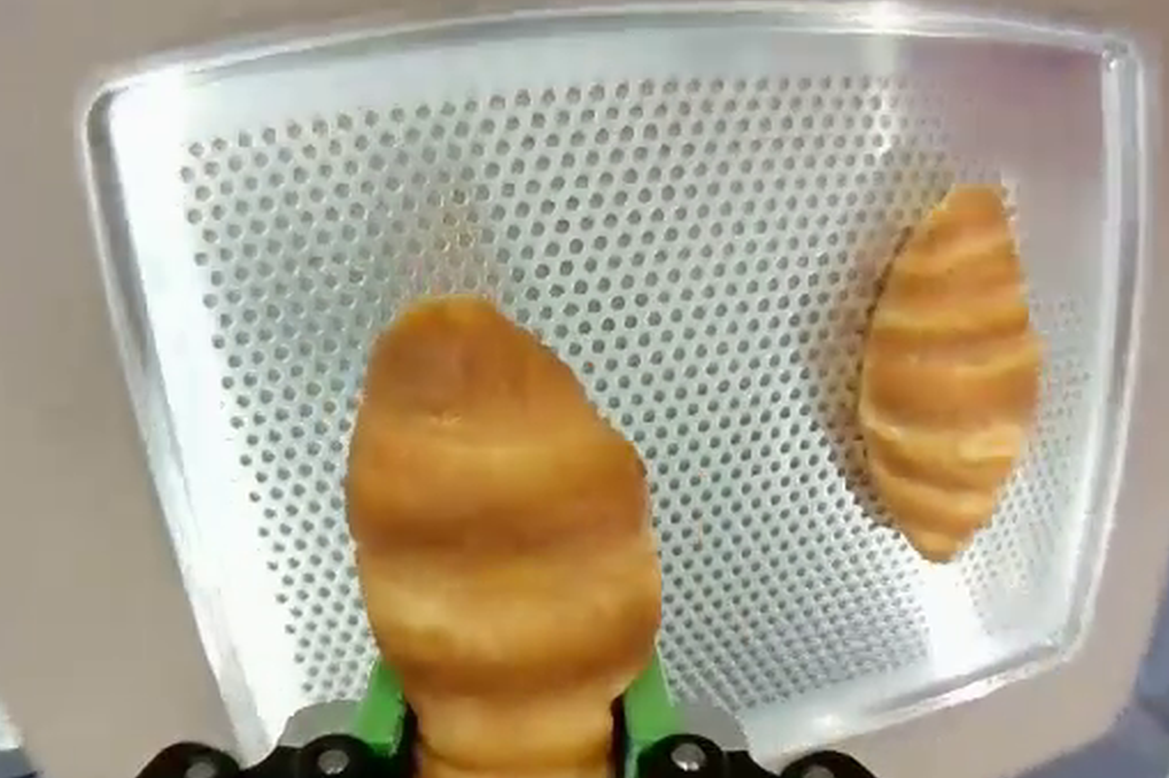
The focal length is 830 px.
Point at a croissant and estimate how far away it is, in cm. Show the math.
Pixel: (497, 496)
Endpoints: (377, 638), (656, 598)
Apparent span = √((656 - 377)² + (638 - 598)²) = 282 px
Actual span ≈ 3.9 cm
Depth = focal length · actual span / apparent span = 830 · 3.9 / 282 = 11.5 cm
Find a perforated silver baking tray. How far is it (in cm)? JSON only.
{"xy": [680, 187], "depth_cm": 26.6}
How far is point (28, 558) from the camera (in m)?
0.281
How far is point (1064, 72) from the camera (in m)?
0.265
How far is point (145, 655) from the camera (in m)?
0.301
